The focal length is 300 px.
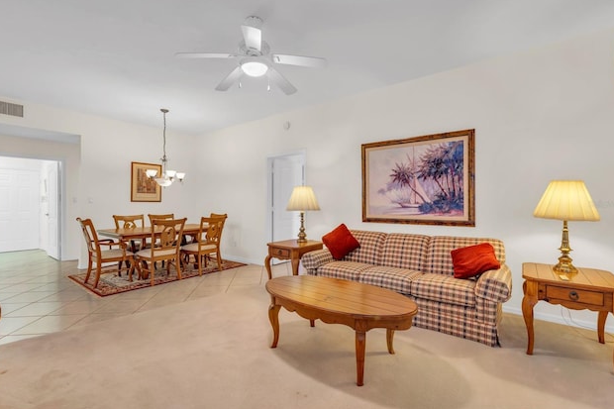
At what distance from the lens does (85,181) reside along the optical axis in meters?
5.12

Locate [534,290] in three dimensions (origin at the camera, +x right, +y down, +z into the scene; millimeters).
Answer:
(1732, 656, 2276)

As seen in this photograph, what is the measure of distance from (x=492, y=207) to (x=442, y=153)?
2.61ft

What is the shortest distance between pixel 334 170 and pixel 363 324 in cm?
286

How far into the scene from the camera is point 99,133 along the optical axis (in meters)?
5.27

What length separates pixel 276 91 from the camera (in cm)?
410

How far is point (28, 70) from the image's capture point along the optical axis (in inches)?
135

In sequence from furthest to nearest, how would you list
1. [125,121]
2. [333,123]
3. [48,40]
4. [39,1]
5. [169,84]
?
[125,121], [333,123], [169,84], [48,40], [39,1]

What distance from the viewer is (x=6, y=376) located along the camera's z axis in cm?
201

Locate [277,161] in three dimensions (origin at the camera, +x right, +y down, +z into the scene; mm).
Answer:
(-544, -792, 5521)

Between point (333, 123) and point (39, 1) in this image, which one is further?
point (333, 123)

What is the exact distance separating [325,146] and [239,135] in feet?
7.01

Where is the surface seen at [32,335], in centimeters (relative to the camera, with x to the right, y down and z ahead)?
(-244, 116, 264)

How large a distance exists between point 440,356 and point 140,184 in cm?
576

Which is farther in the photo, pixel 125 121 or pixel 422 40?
pixel 125 121

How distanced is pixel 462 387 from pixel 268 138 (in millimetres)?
4517

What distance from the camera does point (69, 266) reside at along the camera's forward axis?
213 inches

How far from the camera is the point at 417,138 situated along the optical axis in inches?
144

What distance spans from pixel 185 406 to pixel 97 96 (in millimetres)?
4348

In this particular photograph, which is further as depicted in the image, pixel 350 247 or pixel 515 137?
pixel 350 247

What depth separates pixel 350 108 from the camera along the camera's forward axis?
429 cm

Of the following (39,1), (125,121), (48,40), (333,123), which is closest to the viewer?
(39,1)

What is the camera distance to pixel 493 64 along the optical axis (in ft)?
10.4
